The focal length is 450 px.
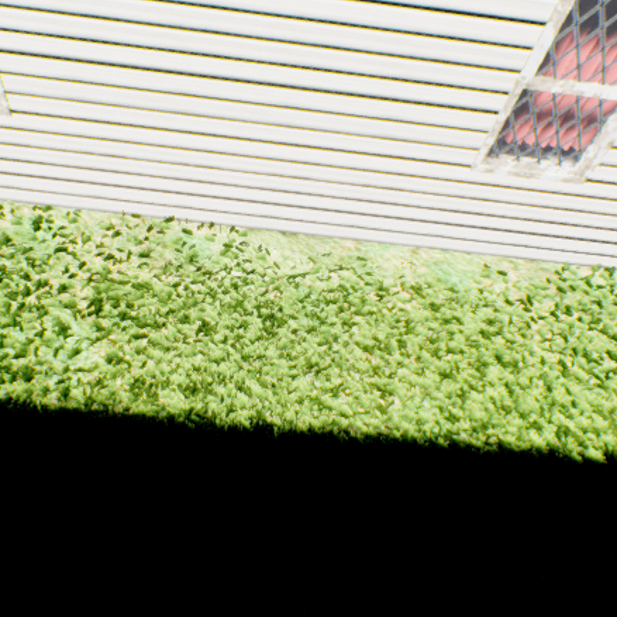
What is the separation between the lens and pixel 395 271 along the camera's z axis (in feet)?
14.8

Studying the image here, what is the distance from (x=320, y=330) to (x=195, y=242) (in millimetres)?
1497

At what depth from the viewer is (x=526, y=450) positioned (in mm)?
3507

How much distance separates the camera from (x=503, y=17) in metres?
3.10

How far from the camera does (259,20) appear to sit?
9.76 feet

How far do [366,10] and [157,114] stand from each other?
5.87 ft

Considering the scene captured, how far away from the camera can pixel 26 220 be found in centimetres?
398

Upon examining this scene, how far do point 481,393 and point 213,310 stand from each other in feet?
7.04

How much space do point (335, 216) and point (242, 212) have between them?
92 cm

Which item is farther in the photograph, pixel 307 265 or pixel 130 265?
pixel 307 265

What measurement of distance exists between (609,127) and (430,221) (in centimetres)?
155

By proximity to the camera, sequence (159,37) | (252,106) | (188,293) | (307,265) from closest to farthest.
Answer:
(159,37) → (252,106) → (188,293) → (307,265)

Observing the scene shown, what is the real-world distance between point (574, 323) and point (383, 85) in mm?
2784

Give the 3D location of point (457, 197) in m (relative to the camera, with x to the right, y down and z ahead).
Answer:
(1.36, -1.05, 4.32)

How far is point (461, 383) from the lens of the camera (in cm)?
373

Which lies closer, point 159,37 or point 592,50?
point 159,37

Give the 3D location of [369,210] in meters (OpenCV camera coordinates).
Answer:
(0.58, -0.96, 4.39)

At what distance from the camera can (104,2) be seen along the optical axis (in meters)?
2.80

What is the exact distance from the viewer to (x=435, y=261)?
472cm

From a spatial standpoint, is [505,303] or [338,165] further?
[505,303]

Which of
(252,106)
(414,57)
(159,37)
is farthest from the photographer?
(252,106)

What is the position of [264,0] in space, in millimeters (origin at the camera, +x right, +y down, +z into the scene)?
(-302, -2120, 2881)

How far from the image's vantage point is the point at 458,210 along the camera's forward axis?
14.6 feet
